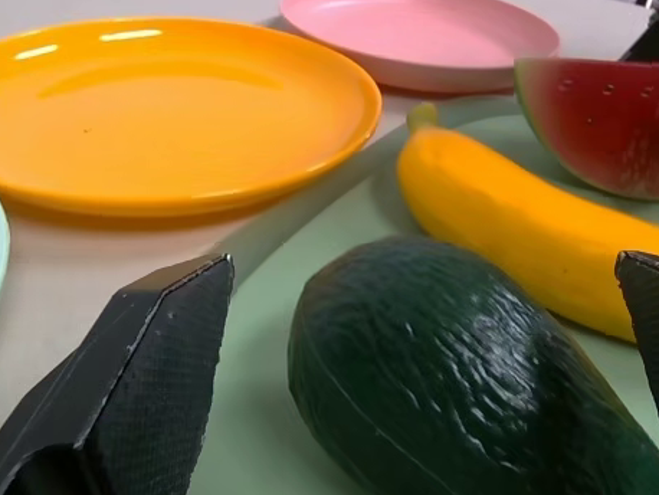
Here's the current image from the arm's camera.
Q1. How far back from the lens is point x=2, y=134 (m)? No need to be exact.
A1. 0.25 m.

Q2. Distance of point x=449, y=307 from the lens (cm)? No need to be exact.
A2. 11 cm.

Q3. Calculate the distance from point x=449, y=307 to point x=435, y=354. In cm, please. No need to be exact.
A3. 1 cm.

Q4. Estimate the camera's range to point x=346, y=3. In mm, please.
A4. 454 mm.

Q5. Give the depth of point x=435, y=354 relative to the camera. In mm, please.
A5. 102 mm.

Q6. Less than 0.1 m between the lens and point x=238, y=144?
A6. No.

